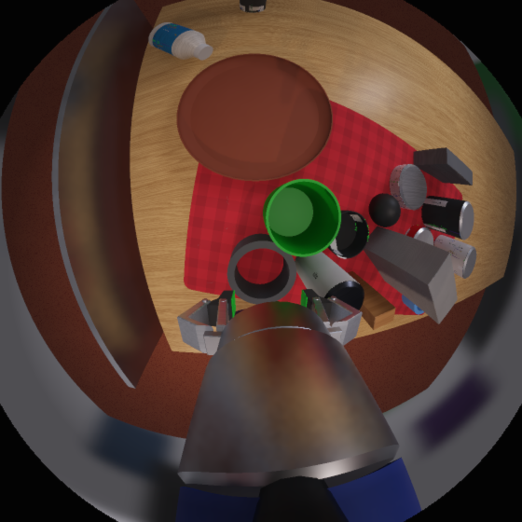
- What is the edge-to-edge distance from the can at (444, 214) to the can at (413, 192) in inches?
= 1.1
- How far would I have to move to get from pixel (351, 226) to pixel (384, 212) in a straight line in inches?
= 2.5
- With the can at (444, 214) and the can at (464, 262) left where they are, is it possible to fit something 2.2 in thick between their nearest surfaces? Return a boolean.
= false
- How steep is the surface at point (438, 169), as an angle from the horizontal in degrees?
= 90
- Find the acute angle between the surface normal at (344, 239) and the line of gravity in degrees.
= 0
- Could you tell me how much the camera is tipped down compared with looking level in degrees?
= 70
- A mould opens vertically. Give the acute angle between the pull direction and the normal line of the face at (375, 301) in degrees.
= 90
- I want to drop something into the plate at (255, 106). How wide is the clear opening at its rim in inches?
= 9.0
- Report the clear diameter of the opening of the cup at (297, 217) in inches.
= 3.1
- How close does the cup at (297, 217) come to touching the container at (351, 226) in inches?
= 0.6
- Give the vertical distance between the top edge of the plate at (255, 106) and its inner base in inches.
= 0.6
